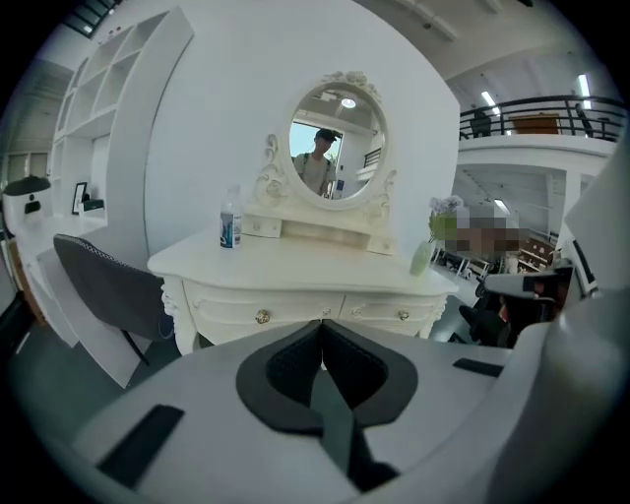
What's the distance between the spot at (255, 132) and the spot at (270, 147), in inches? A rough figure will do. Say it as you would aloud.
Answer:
Four inches
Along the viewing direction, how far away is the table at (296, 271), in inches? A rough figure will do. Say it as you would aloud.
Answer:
Fourteen inches
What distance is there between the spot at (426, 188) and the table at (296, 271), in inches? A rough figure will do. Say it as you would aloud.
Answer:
Thirty-five inches
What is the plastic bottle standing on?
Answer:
The bottle is standing on the white dressing table.
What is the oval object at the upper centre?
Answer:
It is a mirror in an ornate white frame.
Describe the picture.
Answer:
A fisheye view over a dark-jawed gripper shows ornate white furniture against a white wall, with a chair and shelves on the left and a large room with a railed upper level on the right.
